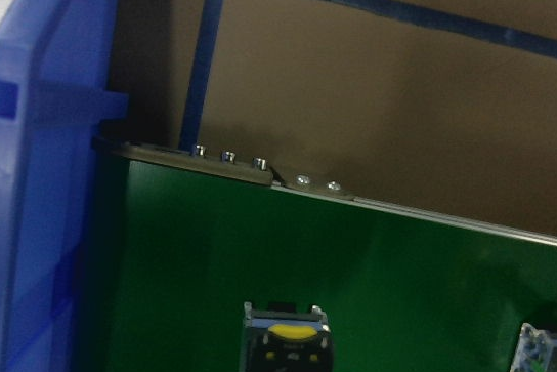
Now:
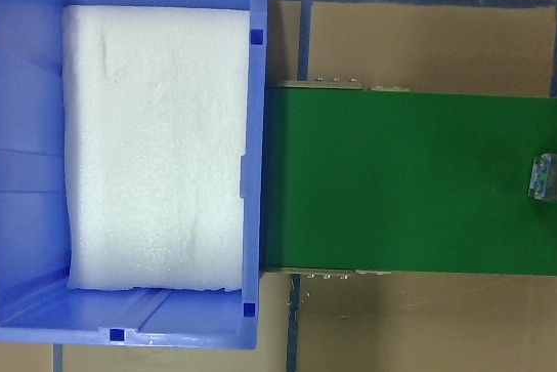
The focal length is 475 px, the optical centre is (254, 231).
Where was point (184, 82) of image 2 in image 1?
out of view
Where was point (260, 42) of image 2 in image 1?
[10, 113]
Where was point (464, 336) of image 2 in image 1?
out of view
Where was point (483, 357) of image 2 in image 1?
out of view
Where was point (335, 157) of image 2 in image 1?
[206, 291]
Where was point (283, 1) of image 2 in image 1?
out of view
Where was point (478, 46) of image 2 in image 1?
[487, 110]
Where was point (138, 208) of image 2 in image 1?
out of view
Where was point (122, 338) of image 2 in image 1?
out of view
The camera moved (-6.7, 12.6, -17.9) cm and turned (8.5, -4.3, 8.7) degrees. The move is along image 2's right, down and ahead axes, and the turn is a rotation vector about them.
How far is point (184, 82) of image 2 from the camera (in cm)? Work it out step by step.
Match in image 1: out of view, so can't triangulate
Estimated depth ≈ 43.0 cm
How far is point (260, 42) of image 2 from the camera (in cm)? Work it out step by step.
Match in image 1: (10, 113)
Lens distortion: small
With the camera's turn undone = (10, 113) rotated by (-8.5, 4.3, -8.7) degrees = (49, 221)
Shift in x = 49 − 260 = -211 px
Pixels from centre = 49 − 254 = -205 px
Depth = (focal length × move right − pixels from centre × move ahead) / shift = (475 × (-6.7) − (-205) × (-17.9)) / (-211) = (-3182.5 − 3669.5) / (-211) = -6852 / (-211) = 32.5 cm
